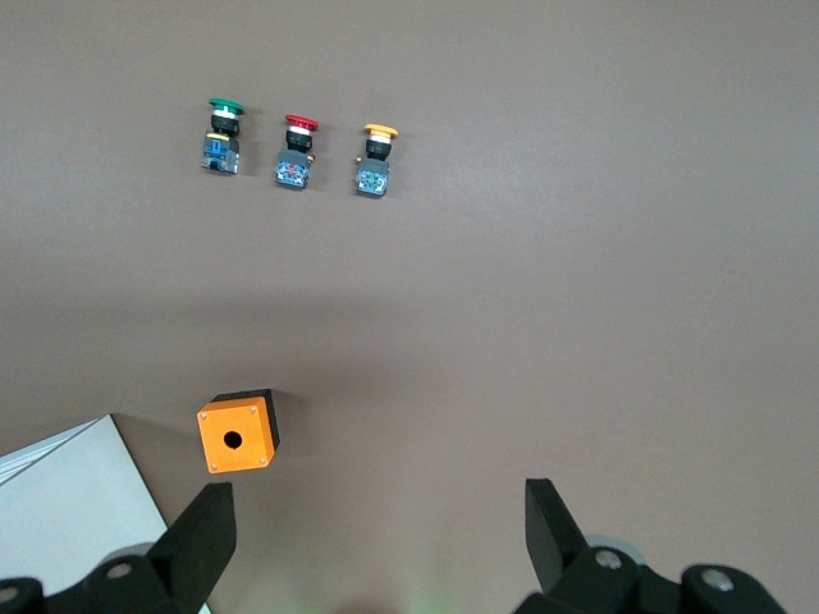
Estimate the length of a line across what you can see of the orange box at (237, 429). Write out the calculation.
Real size ≈ 9.5 cm
Endpoints: (233, 393), (243, 469)
Size in the image = √((243 − 233)² + (469 − 393)²) = 77 px
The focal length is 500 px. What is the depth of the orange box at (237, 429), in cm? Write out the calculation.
Distance from the camera = focal length × real size ÷ size in the image = 500 × 9.5 ÷ 77 = 61.7 cm
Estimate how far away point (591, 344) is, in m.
0.641
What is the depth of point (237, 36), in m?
0.565
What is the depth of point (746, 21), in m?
0.579
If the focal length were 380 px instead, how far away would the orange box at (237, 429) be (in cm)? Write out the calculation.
Distance from the camera = focal length × real size ÷ size in the image = 380 × 9.5 ÷ 77 = 46.9 cm
